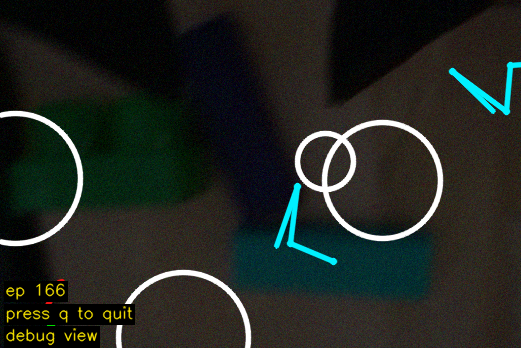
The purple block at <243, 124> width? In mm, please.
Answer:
roughly 25 mm
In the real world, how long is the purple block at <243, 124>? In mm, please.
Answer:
roughly 75 mm
